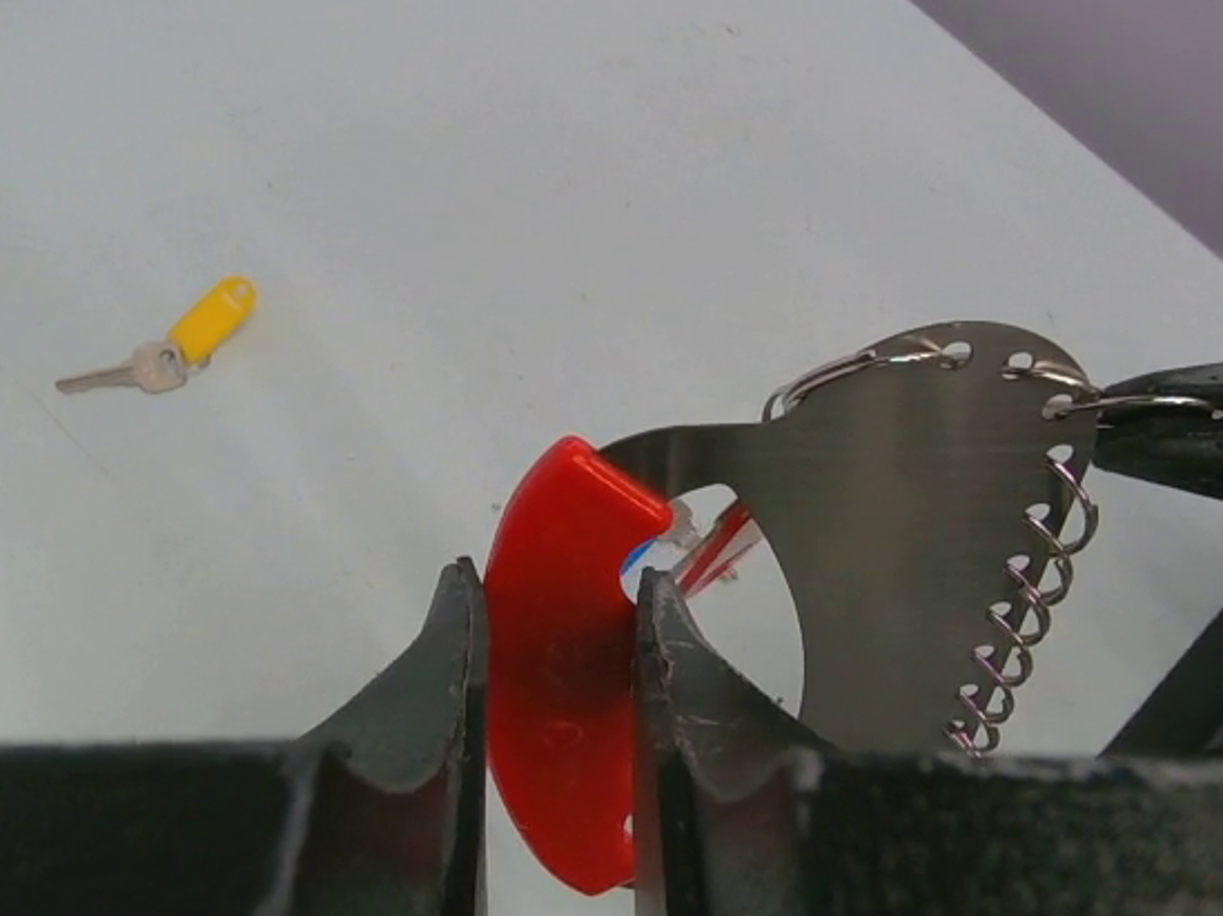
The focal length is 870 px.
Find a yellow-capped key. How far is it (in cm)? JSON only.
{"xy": [230, 301], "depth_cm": 39.3}
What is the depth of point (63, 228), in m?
0.41
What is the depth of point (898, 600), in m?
0.14
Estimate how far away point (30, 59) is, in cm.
45.8
